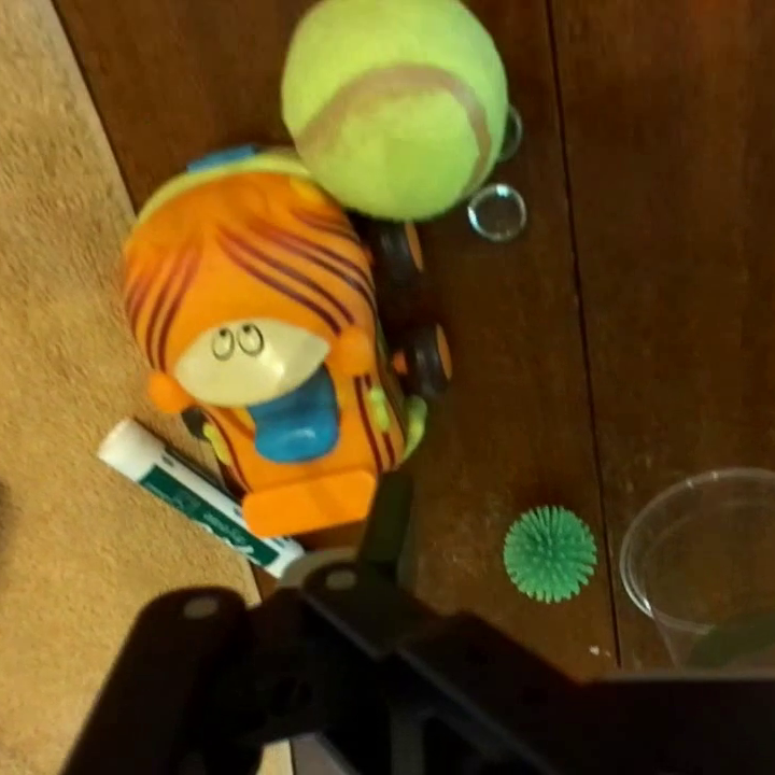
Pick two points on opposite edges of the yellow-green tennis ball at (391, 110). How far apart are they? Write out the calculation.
Actual size ≈ 6.1 cm
Edge pixels: (280, 110), (510, 110)
Apparent size = 510 - 280 = 230 px
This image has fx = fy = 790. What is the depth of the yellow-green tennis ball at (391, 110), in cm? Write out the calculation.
Depth = focal length · actual size / apparent size = 790 · 6.1 / 230 = 21.0 cm
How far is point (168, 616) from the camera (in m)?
0.10
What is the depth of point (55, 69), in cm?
24.5
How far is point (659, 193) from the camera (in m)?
0.27
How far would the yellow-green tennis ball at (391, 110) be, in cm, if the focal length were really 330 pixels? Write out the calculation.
Depth = focal length · actual size / apparent size = 330 · 6.1 / 230 = 8.8 cm
